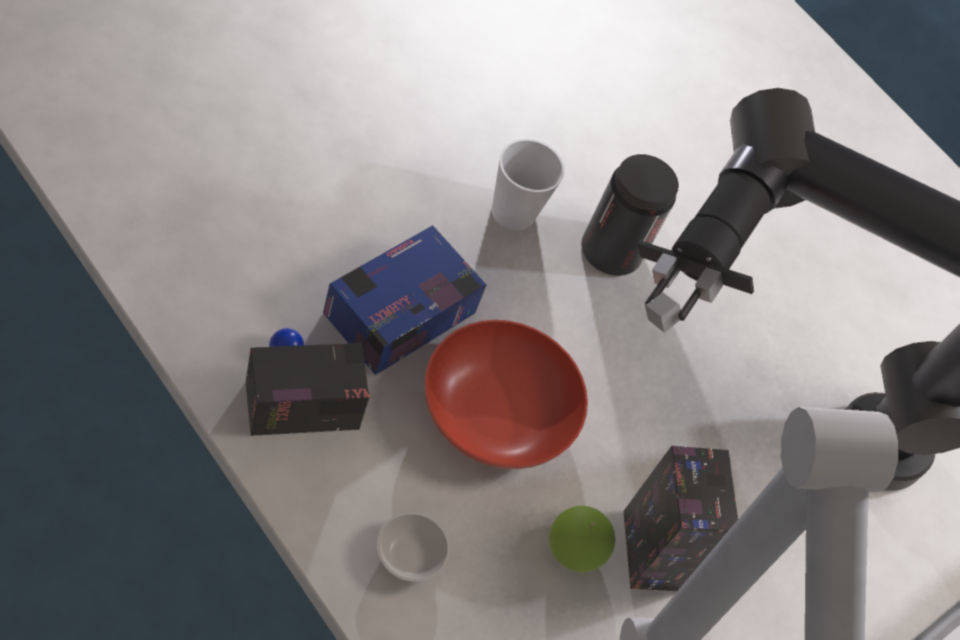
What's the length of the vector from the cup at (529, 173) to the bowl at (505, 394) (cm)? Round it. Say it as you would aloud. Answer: thirty centimetres
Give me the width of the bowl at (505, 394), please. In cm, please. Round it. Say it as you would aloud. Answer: nineteen centimetres
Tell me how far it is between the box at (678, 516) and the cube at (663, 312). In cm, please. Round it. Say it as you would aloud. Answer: twenty-one centimetres
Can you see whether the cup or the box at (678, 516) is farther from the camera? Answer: the cup
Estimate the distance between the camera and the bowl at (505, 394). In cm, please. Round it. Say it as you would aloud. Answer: one hundred fifty-nine centimetres
